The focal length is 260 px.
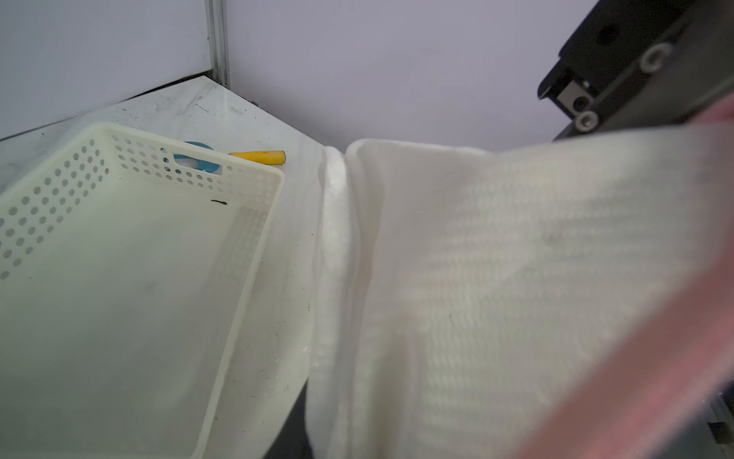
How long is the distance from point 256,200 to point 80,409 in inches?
11.42

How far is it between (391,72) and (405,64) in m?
0.032

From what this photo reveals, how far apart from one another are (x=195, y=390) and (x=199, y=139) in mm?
415

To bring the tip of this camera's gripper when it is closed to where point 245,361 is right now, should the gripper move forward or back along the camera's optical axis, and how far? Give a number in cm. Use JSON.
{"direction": "forward", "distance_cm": 21.4}

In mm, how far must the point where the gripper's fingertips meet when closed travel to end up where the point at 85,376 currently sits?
328

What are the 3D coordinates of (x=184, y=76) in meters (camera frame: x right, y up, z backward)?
(-0.403, 0.320, -0.591)

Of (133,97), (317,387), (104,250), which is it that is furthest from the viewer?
(133,97)

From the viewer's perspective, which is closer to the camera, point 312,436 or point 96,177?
point 312,436

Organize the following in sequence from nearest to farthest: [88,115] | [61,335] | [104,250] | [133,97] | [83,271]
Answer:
[61,335], [83,271], [104,250], [88,115], [133,97]

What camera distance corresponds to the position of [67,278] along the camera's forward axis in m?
0.296

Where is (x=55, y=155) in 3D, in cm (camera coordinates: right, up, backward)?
(-35.3, 7.6, -29.7)

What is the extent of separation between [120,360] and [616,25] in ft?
1.436

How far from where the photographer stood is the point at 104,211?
35.5 cm

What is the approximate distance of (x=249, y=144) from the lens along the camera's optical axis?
53.9cm

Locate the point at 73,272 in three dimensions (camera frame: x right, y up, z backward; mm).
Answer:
(-336, -52, -301)

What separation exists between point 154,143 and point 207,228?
129 mm

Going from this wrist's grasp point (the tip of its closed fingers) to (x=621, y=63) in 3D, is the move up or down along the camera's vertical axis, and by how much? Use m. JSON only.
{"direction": "up", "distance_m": 0.108}

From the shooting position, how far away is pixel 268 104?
0.686 metres

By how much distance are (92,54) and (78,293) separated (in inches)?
14.93

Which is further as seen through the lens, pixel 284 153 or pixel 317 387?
pixel 284 153

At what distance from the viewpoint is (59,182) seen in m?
0.306

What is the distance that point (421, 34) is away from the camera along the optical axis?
0.477 m

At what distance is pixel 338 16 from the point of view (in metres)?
0.506

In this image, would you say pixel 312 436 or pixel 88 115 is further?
pixel 88 115

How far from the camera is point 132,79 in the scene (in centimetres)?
49.3

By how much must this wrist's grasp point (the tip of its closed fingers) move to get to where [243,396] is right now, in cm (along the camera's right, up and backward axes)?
(-13.2, -12.8, -19.4)

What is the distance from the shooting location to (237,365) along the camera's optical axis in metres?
0.305
